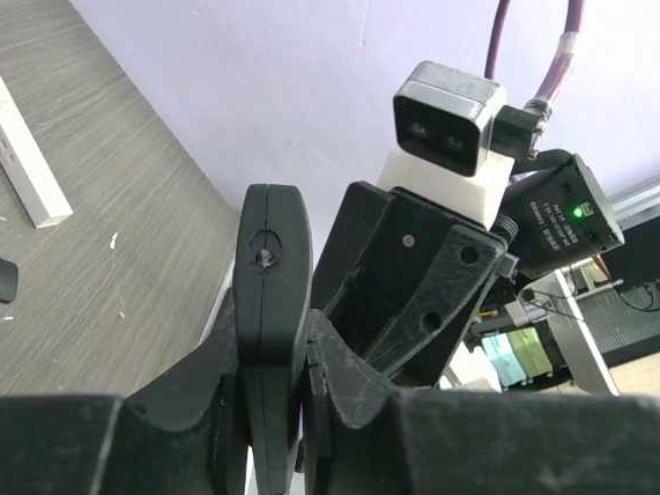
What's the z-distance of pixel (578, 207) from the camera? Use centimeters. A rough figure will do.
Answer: I'd estimate 28cm.
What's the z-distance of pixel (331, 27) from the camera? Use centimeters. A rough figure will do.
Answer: I'd estimate 72cm.
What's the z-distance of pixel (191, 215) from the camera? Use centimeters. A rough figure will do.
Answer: I'd estimate 70cm.
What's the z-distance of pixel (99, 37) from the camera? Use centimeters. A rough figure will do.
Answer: I'd estimate 71cm.
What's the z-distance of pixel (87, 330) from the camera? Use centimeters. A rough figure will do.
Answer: I'd estimate 44cm.
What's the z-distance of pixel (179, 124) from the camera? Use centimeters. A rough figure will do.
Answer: I'd estimate 78cm.
